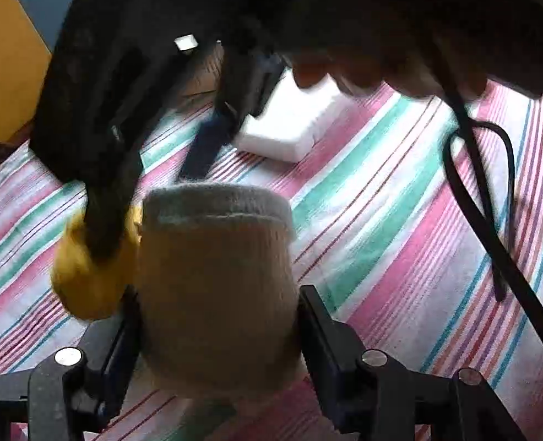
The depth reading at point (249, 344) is 0.091 m.
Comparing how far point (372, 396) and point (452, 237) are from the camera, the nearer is point (372, 396).
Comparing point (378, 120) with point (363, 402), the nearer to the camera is point (363, 402).
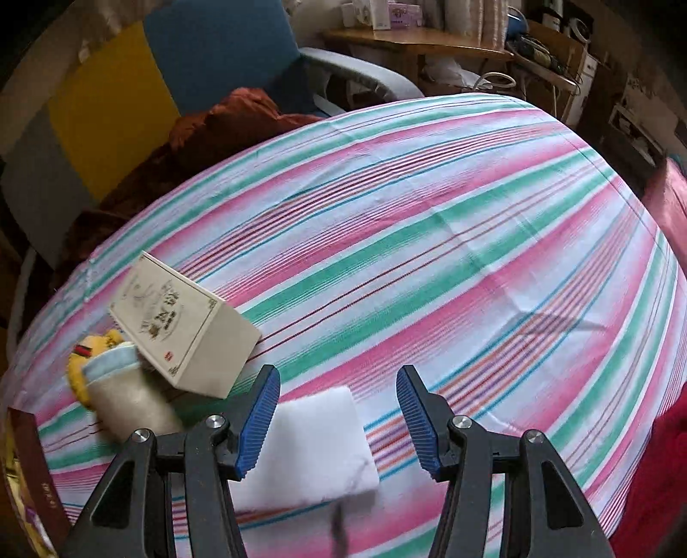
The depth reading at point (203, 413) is 0.145 m.
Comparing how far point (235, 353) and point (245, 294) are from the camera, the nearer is point (235, 353).
